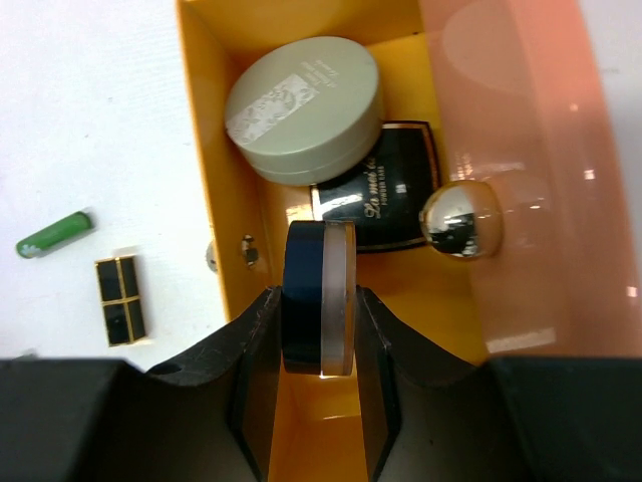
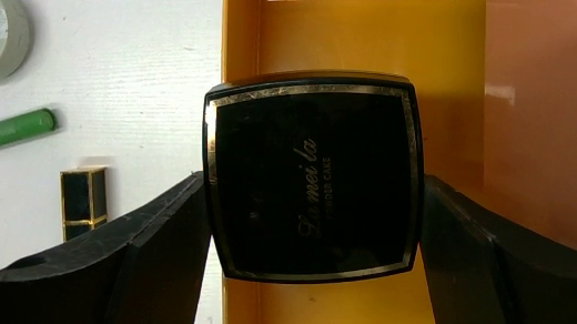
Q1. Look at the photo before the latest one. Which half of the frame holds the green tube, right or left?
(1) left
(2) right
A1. 1

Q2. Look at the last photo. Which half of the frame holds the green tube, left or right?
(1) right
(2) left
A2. 2

